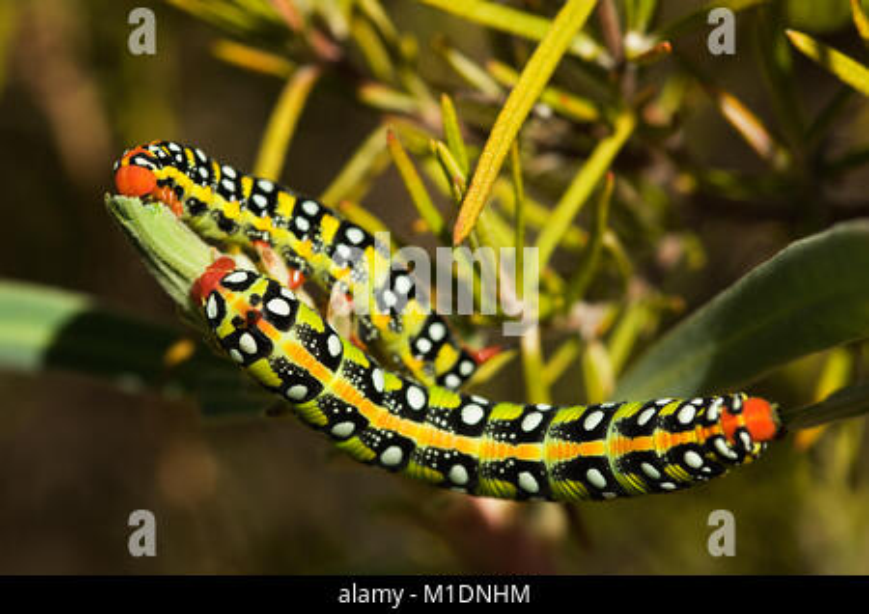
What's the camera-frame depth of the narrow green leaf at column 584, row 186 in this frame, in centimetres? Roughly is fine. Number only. 17
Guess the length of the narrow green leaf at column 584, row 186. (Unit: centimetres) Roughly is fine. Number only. 2
